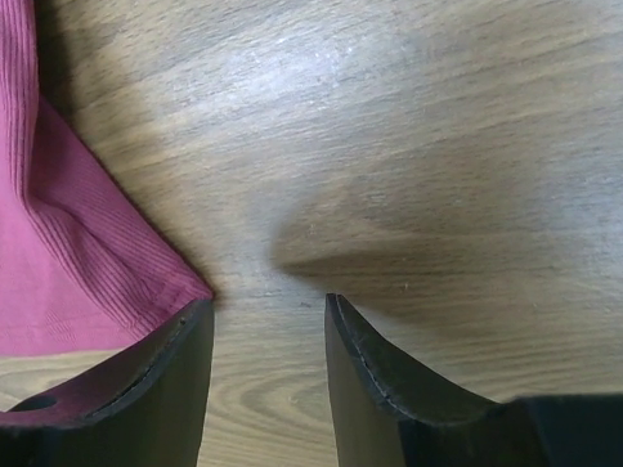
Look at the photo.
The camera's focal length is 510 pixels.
**Along the viewing direction, how far away is the surface at (x=474, y=353)? Report lengths in millimeters. Answer in JSON.**
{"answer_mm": 147}

**Along the viewing direction, how far away is the surface at (x=178, y=366)? Report lengths in millimeters. Answer in JSON.**
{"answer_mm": 98}

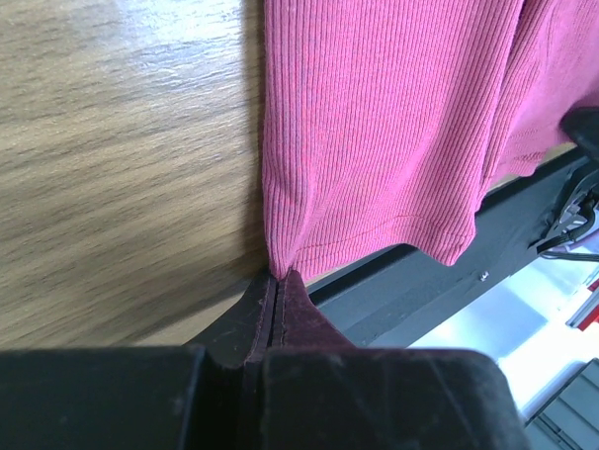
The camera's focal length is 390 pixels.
**Along the viewing direction, how far away is the surface at (x=404, y=262)? Report lengths in millimeters. Answer in JSON.**
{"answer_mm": 219}

**Along the viewing direction, how far away is the surface at (x=246, y=323)? Report lengths in millimeters. Answer in JSON.**
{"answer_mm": 90}

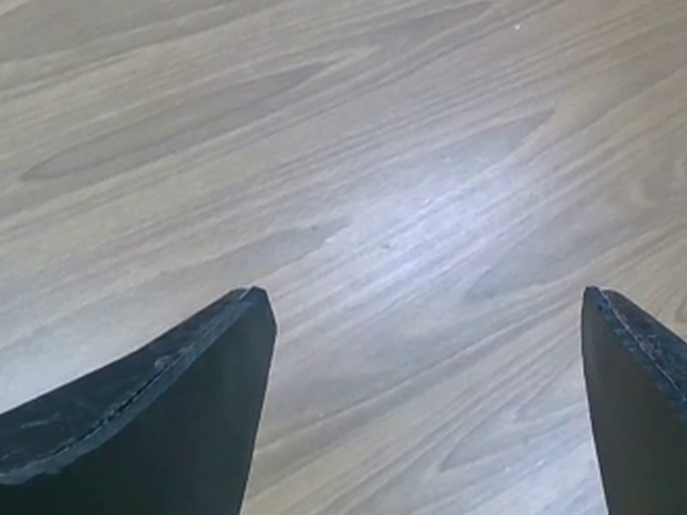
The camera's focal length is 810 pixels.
**Along the viewing direction, how far away is the surface at (x=191, y=247)? Report lengths in millimeters. Answer in JSON.**
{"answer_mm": 399}

**Along the viewing direction, how far away is the surface at (x=348, y=265)? Report lengths in millimeters. Answer in JSON.**
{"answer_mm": 409}

